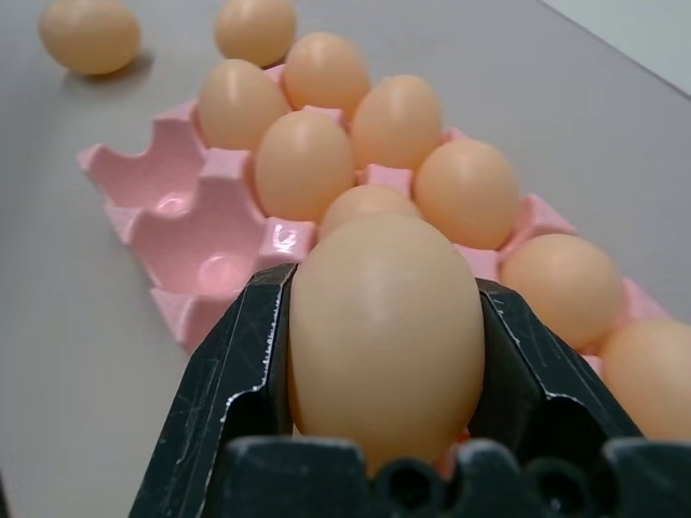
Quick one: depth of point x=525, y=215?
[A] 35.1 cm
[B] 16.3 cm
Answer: [B]
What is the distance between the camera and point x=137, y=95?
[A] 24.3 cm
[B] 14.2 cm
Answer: [A]
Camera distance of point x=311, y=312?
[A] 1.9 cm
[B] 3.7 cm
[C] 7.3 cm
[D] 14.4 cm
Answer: [C]
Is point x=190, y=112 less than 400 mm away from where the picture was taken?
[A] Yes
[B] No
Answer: [A]
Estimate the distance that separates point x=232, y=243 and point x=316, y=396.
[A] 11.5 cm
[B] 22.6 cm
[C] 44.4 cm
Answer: [A]
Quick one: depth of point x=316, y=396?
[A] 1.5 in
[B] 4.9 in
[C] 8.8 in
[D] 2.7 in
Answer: [D]
